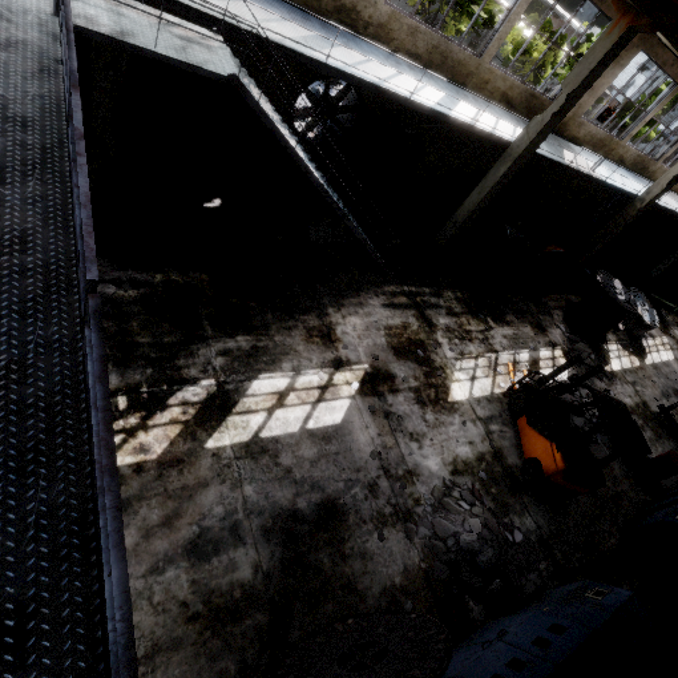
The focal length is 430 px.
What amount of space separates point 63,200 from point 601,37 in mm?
12002

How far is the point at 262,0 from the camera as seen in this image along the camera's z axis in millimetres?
8567

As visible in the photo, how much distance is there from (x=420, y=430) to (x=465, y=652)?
3899 millimetres

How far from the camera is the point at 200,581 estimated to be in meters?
5.98

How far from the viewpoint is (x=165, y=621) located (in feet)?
18.3

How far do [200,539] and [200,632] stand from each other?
1079 millimetres

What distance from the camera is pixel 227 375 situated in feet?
26.1

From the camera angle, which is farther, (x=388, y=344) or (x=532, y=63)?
(x=532, y=63)

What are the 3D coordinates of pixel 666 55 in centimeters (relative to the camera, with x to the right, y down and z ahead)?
(1179, -1019, 1400)

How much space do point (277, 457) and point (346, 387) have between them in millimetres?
2222

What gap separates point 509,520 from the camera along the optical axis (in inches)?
351

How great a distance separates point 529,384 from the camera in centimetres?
1116

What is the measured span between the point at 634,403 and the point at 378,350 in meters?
10.7

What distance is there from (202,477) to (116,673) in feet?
17.0

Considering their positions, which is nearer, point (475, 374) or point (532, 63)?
point (475, 374)

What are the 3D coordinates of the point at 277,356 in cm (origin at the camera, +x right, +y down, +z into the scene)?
(-120, 35, 868)

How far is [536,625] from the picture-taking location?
6373 millimetres

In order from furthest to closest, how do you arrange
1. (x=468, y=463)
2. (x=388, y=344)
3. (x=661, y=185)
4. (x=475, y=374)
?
1. (x=661, y=185)
2. (x=475, y=374)
3. (x=388, y=344)
4. (x=468, y=463)

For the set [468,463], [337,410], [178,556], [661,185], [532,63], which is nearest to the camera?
[178,556]

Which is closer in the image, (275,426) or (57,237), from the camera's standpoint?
(57,237)

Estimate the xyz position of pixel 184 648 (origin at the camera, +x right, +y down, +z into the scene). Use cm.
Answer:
(-186, 375, 552)

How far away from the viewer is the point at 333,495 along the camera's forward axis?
7510 mm

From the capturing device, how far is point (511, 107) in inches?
541
